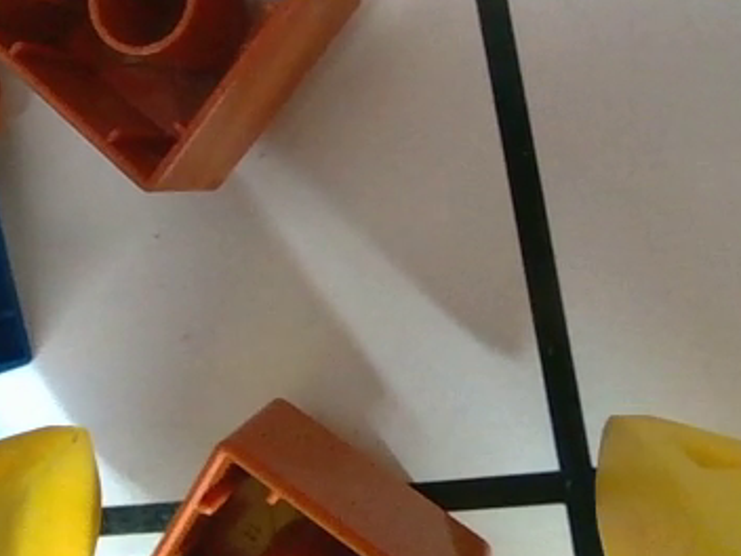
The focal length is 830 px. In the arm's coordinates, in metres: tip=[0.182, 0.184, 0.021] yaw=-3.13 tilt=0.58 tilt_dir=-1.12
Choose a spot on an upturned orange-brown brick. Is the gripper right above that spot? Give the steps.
Upturned orange-brown brick: pixel (287, 554)
Going straight down, the gripper lands at: (344, 469)
Offset right in the image ≈ -0.007 m
Offset up in the image ≈ -0.010 m
Image right, in the arm's axes = (cos(yaw), sin(yaw)) = (cos(-3.13), sin(-3.13)) = (-1.000, -0.012)
Image up, in the arm's axes = (-sin(yaw), cos(yaw)) = (0.012, -1.000)
Move = offset right * image right + offset up * image up = -0.007 * (-1.000, -0.012) + (-0.010) * (0.012, -1.000) = (0.007, 0.010) m
Goal = tip + move = (0.182, 0.184) + (0.007, 0.010) = (0.189, 0.194) m
Length of the move = sqrt(0.007^2 + 0.010^2) = 0.012 m
Lined up (within 0.02 m)? 0.012 < 0.02, so yes
